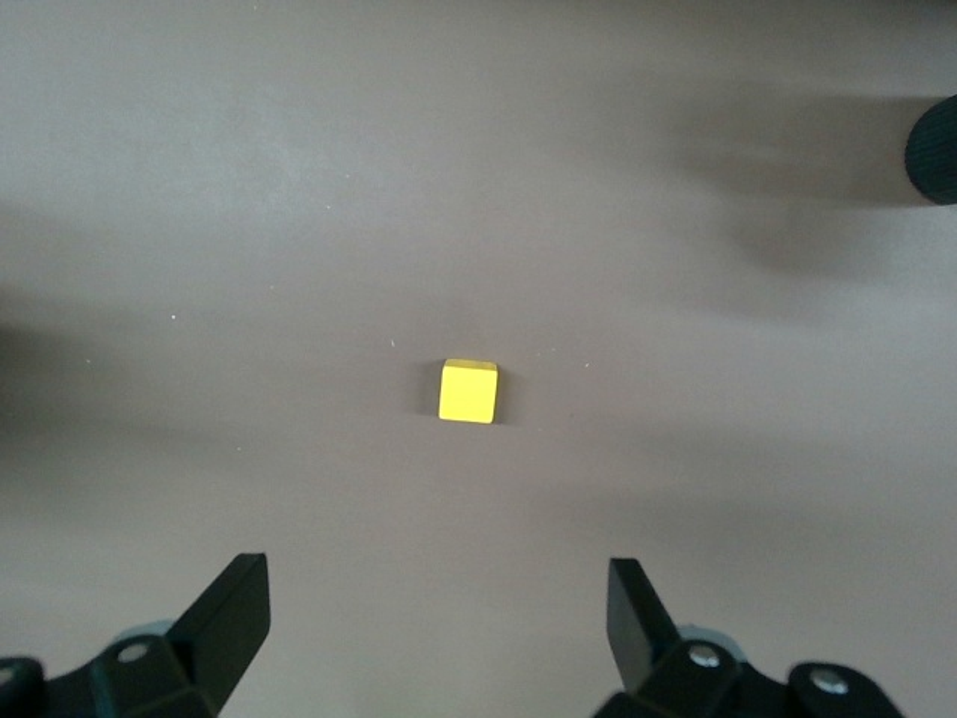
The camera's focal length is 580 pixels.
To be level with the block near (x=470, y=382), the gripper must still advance 0.363 m.
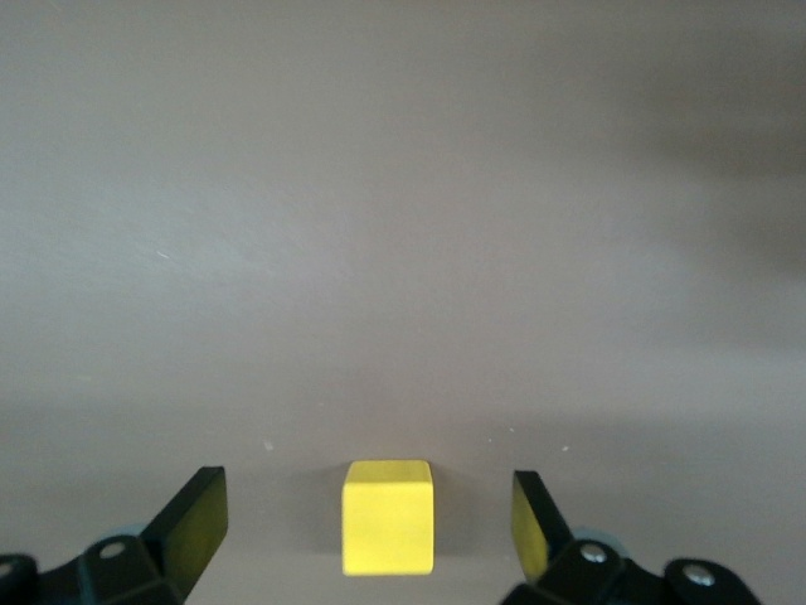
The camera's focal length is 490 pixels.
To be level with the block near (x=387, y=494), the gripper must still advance 0.098 m.
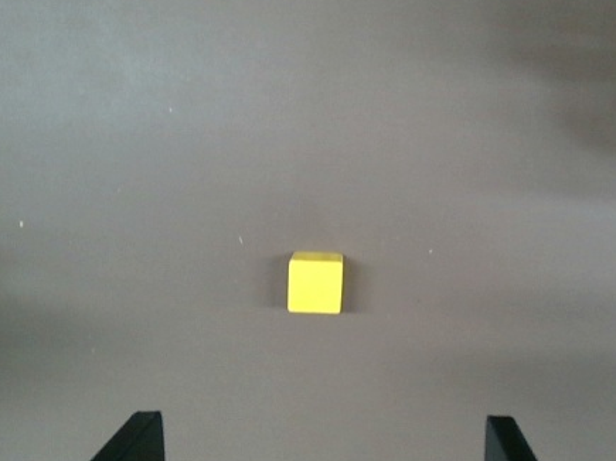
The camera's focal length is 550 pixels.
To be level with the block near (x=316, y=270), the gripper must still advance 0.345 m.
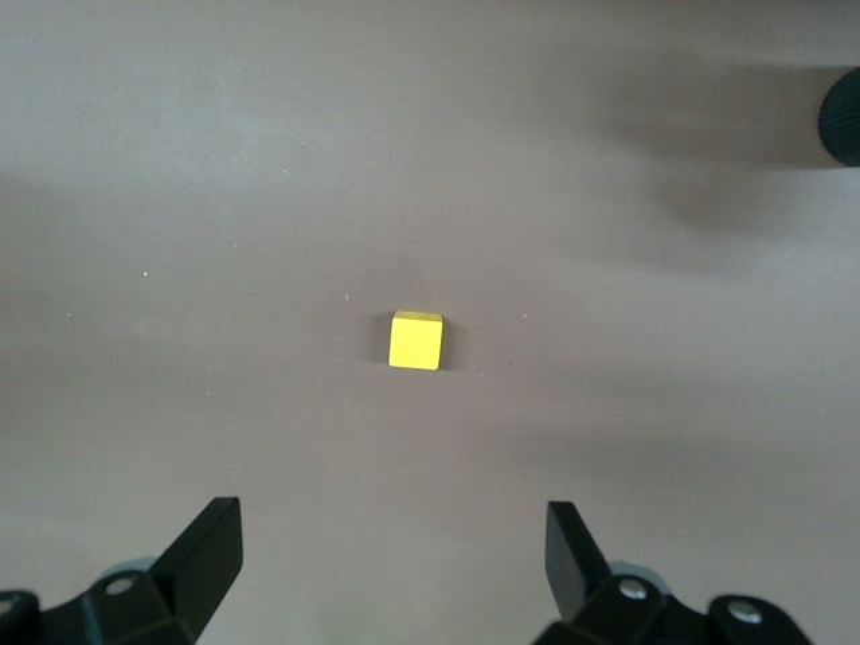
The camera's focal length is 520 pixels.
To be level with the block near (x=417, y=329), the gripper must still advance 0.355 m.
